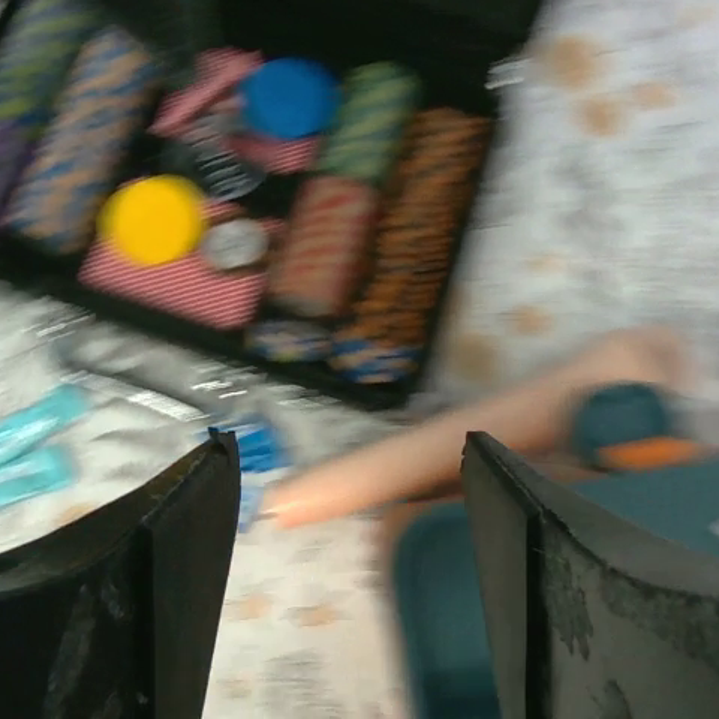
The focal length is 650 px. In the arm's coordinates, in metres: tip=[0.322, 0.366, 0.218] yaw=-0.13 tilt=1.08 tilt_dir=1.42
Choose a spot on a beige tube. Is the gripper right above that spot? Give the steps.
Beige tube: pixel (397, 468)
Going straight down, the gripper lands at: (342, 475)
Error right in the picture ~ 0.029 m
Error up in the picture ~ 0.004 m
Picture right, in the arm's axes = (cos(yaw), sin(yaw)) = (cos(-0.13), sin(-0.13)) = (0.992, -0.130)
Picture up, in the arm's axes = (-sin(yaw), cos(yaw)) = (0.130, 0.992)
Move = error right * picture right + error up * picture up = 0.029 * (0.992, -0.130) + 0.004 * (0.130, 0.992) = (0.029, 0.000) m
Target = tip + move = (0.322, 0.366) + (0.029, 0.000) = (0.351, 0.366) m
Distance to move = sqrt(0.029**2 + 0.000**2) = 0.029 m
Lined up (within 0.02 m)? 0.029 >= 0.02, so no
